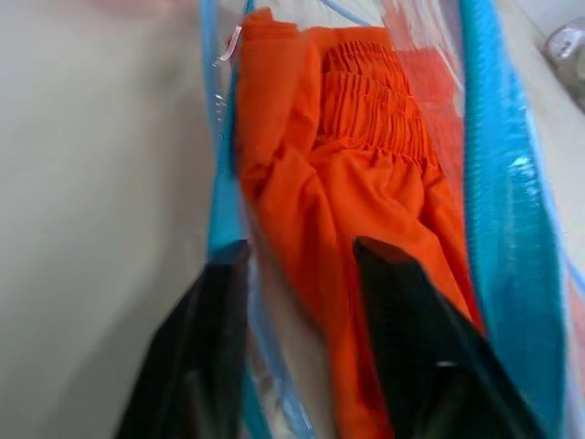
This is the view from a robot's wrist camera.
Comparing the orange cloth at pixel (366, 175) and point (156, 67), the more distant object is point (156, 67).
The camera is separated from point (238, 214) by 118 mm.
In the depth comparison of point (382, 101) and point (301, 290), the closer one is point (301, 290).
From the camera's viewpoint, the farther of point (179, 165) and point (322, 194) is point (179, 165).
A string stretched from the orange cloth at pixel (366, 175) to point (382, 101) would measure 43 mm.
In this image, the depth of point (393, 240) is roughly 123 mm.
